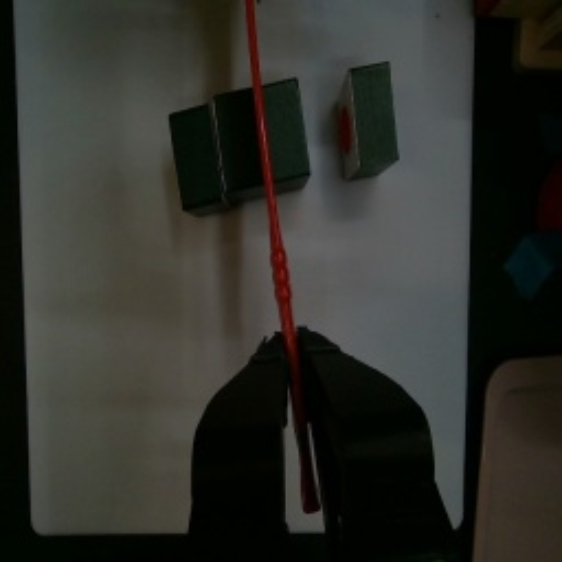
Is the gap between the camera and the point at (27, 75) smaller than 10 centimeters?
(A) Yes
(B) No
(B)
If I'm looking through this camera, how far away is the point at (466, 51)?
(A) 21.1 centimeters
(B) 43.1 centimeters
(A)
Is the point at (431, 174) more distant from the camera than 10 centimeters?
(A) Yes
(B) No
(A)
Need depth of the point at (104, 62) from the camera.
(A) 20.8 centimeters
(B) 29.7 centimeters
(A)
Could you estimate how far the point at (200, 312) is from the camera?
(A) 229.4 centimeters
(B) 21.6 centimeters
(C) 104.4 centimeters
(D) 47.5 centimeters
(B)
